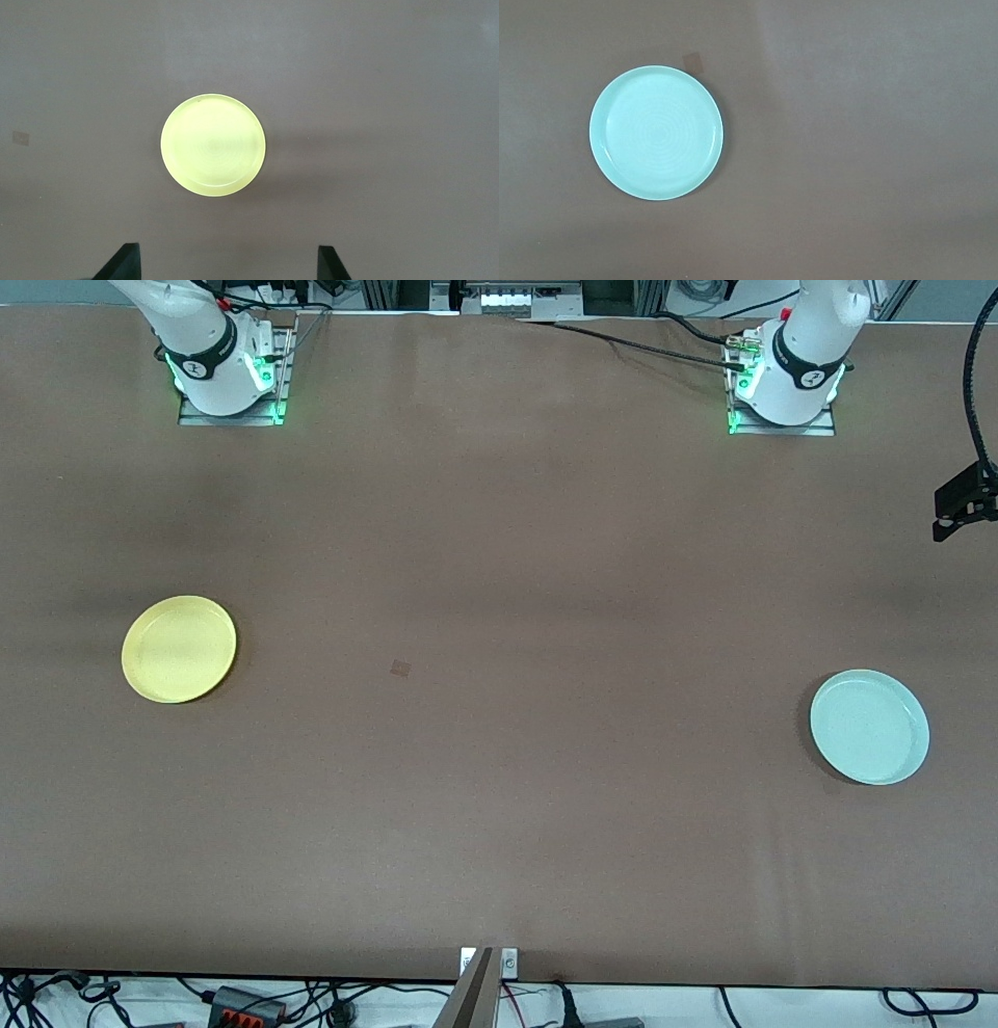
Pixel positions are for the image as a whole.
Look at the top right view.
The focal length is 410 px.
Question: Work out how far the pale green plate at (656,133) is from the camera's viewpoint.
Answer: That's 0.576 meters.

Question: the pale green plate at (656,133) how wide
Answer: 0.187 meters

